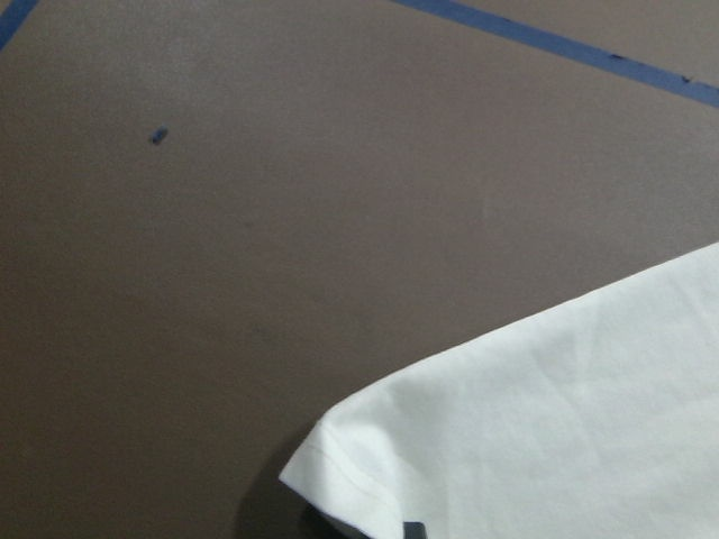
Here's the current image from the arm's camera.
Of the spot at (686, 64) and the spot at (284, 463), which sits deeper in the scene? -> spot at (686, 64)
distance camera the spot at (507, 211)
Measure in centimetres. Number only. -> 19.1
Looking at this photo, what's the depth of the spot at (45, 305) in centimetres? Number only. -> 17.4
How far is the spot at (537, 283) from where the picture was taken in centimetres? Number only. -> 18.2
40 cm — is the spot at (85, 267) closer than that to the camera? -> yes
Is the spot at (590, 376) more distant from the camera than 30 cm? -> no
